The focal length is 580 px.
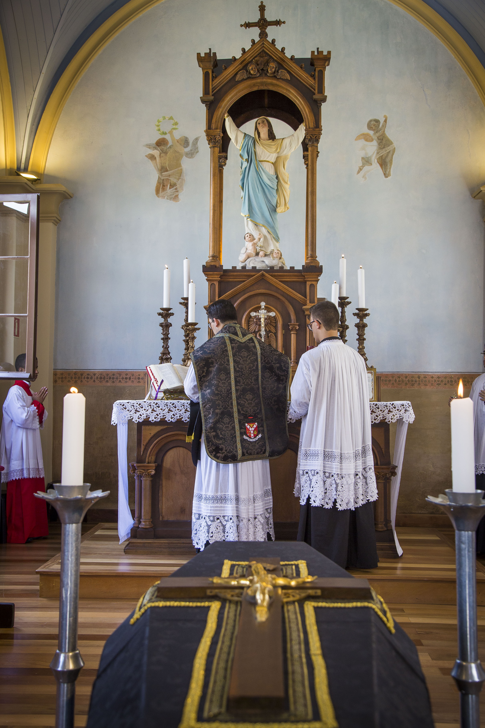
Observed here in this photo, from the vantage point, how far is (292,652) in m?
1.18

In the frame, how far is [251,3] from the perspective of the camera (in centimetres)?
723

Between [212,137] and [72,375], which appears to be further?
[72,375]

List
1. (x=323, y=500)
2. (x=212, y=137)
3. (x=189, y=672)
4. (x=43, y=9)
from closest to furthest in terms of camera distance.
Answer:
(x=189, y=672), (x=323, y=500), (x=212, y=137), (x=43, y=9)

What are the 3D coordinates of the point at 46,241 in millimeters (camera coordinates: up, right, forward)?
(1472, -2360, 7000)

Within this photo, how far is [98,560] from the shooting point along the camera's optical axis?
422 centimetres

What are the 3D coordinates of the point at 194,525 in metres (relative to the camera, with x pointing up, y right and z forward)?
(-1.03, -0.31, 3.72)

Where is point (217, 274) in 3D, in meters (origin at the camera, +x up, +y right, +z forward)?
(0.78, -0.22, 5.05)

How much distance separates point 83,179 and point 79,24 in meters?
1.80

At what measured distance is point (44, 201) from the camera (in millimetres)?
6977

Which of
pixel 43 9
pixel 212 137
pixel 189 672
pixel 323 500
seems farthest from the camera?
pixel 43 9

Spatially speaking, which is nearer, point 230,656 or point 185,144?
point 230,656

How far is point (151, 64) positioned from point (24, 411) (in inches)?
180

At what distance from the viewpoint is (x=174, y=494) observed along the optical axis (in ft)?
14.5

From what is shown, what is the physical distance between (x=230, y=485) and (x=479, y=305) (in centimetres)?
453

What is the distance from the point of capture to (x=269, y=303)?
509 cm

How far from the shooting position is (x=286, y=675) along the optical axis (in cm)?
112

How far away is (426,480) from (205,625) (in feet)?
19.5

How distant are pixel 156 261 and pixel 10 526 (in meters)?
3.41

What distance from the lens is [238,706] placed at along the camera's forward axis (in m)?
1.00

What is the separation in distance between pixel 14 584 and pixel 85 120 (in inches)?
217

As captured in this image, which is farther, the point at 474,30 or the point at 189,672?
the point at 474,30

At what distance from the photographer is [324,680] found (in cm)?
110
